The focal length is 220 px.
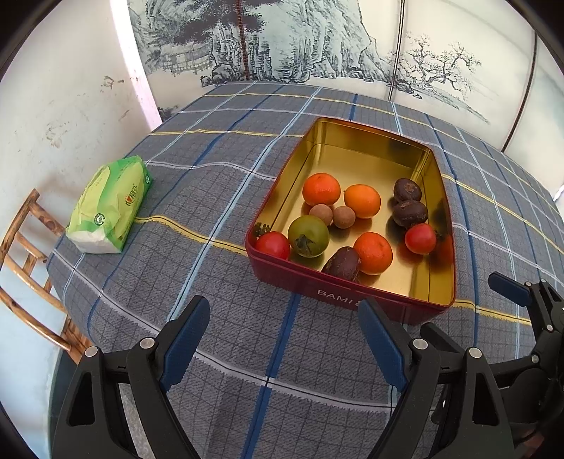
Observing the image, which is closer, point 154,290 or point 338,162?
point 154,290

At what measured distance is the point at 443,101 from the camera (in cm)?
44.9

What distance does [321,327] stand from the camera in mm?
168

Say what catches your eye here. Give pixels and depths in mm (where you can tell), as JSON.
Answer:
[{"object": "green tomato", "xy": [307, 236], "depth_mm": 180}, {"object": "wooden chair", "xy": [29, 267]}, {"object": "green tissue pack", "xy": [109, 208], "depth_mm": 197}, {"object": "metal tin", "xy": [353, 290], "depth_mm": 142}, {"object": "checked tablecloth", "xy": [197, 198], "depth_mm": 240}]

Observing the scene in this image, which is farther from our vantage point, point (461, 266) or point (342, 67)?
point (342, 67)

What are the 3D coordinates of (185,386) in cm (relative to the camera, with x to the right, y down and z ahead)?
(-8.1, 12.3, 13.6)

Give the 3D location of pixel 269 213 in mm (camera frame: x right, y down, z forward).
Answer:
(-12, -23, 199)

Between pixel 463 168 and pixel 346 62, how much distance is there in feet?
1.583

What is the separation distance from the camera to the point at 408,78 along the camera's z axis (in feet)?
1.499

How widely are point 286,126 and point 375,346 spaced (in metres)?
0.367

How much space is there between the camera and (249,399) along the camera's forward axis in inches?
5.21

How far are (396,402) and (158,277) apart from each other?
0.823 feet

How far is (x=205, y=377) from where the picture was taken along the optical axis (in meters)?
0.142

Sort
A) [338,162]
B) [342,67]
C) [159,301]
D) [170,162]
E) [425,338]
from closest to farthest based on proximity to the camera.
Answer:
[425,338] → [159,301] → [338,162] → [170,162] → [342,67]

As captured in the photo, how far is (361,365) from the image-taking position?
14.6cm

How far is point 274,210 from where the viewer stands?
21.1 cm

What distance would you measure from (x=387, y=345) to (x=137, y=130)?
1.161 metres

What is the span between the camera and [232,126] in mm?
360
